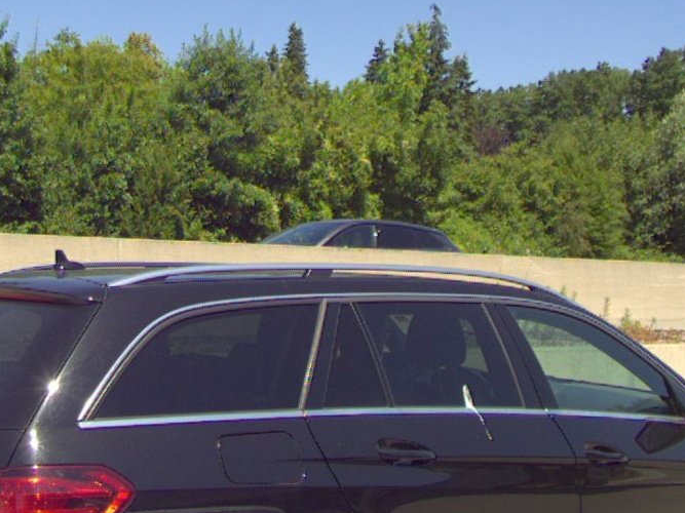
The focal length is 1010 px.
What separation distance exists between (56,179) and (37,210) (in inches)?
46.9

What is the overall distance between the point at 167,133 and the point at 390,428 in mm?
33090

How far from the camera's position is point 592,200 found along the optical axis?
50.8m

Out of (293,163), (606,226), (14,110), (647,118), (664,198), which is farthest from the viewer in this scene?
(647,118)

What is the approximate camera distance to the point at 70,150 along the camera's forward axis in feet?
112

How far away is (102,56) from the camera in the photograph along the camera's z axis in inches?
2190

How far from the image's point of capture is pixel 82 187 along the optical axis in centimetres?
3492

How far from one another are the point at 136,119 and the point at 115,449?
33.7m

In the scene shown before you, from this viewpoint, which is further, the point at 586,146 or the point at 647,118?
the point at 647,118

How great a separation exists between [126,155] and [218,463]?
107 ft

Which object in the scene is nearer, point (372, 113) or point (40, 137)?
point (40, 137)

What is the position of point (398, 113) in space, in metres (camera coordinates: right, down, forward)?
(2.58, -6.84, 52.22)

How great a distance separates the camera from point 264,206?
119 ft

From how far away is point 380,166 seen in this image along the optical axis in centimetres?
4755

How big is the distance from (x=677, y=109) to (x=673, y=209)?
511cm

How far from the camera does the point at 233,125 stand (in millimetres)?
36157

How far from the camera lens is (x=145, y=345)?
2.87 metres

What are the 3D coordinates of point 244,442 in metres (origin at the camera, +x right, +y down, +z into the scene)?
(-0.28, 0.51, 2.90)

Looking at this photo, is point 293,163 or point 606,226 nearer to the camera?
point 293,163

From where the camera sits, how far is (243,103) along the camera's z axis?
37880 millimetres

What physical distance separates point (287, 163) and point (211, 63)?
4.58 metres

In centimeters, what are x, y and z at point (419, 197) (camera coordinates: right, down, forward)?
(292, -230, 4265)

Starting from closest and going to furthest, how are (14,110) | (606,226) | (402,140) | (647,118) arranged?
(14,110) < (402,140) < (606,226) < (647,118)
